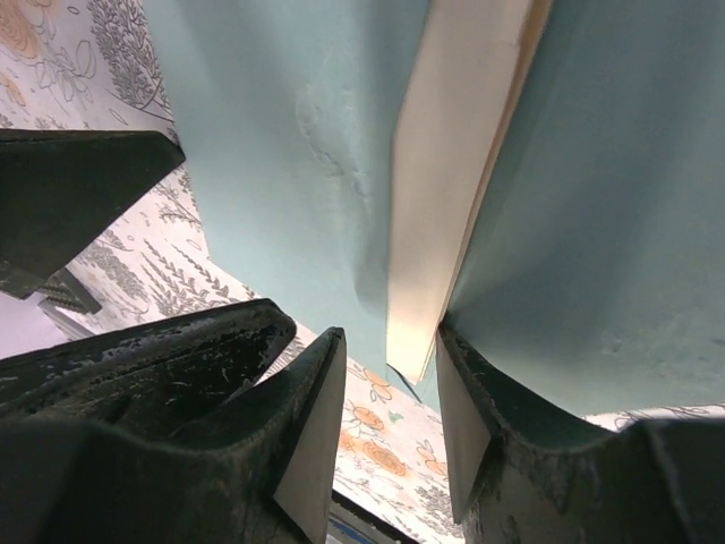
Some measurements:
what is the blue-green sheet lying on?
a floral patterned surface
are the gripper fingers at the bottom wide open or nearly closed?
nearly closed
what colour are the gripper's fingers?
black
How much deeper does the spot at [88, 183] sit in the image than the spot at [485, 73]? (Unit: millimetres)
Seen from the camera, the spot at [88, 183] lies further off than the spot at [485, 73] by about 76mm.
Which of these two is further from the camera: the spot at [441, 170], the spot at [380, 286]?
In terms of distance to the camera, between the spot at [441, 170] and the spot at [380, 286] the larger belongs to the spot at [380, 286].
